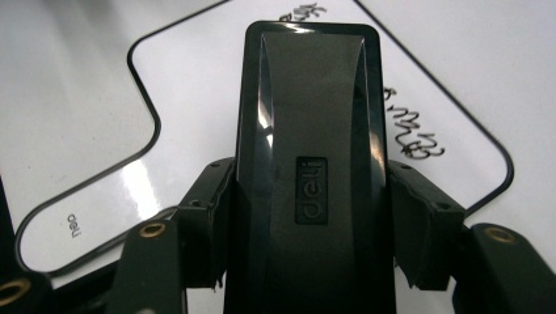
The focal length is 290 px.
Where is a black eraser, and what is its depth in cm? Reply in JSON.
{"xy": [308, 170], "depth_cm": 7.7}
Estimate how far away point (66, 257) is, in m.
0.145
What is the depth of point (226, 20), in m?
0.201
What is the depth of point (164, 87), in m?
0.183
